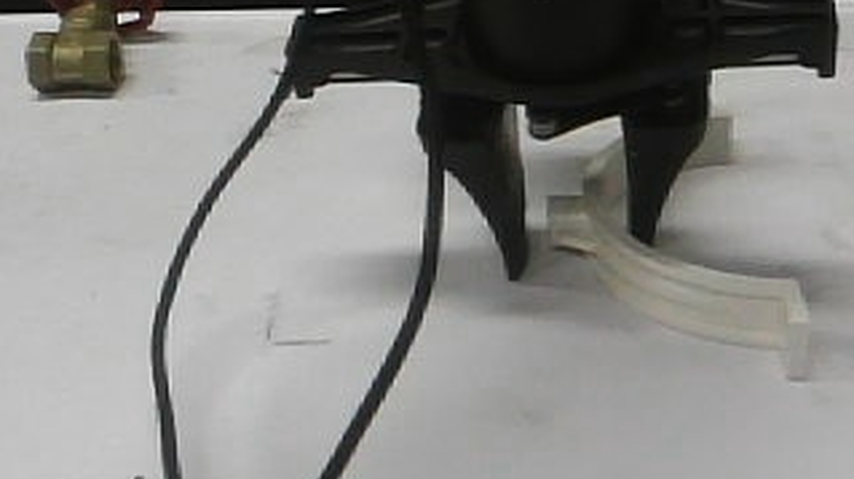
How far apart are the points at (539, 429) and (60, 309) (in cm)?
16.6
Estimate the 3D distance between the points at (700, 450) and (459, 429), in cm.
6.7
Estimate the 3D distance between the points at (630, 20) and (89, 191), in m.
0.240
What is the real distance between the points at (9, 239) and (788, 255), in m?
0.271
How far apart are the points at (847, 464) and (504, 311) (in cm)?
11.9
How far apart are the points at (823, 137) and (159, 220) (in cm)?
25.5
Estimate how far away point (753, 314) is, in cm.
39.3
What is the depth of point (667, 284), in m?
0.402
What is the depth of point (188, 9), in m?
0.660
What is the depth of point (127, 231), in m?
0.465
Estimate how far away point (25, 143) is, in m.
0.530
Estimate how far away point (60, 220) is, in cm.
47.3
